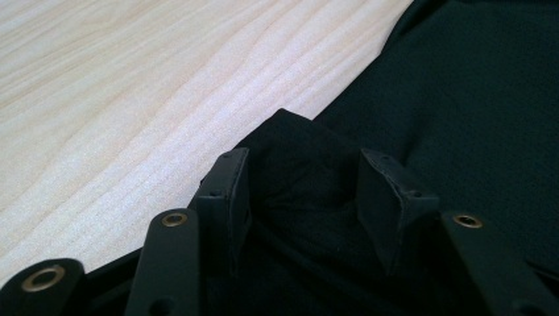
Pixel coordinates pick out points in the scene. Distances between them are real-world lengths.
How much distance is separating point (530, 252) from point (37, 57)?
22.4 centimetres

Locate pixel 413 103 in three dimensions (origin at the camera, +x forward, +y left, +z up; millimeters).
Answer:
(119, -56, 23)

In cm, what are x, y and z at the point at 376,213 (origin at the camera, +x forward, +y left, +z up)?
(8.5, -2.9, -1.7)

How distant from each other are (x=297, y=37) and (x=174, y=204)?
0.102m

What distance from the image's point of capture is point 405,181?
0.256 feet

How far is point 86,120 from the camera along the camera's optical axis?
0.129m

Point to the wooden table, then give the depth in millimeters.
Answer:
(132, 99), 133 millimeters

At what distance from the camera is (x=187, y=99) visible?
0.134 m

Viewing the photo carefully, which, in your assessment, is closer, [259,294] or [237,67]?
[259,294]

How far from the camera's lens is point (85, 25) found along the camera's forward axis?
149mm

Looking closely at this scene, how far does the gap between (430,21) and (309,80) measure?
73mm

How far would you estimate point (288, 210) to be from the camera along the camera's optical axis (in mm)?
98

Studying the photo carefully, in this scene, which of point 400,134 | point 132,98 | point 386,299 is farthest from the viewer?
point 132,98

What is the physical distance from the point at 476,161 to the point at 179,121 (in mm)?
121

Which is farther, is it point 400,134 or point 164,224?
point 400,134

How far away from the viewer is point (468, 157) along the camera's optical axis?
0.105 metres

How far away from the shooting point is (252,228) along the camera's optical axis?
0.096 meters

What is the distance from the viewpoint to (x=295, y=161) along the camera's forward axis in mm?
104
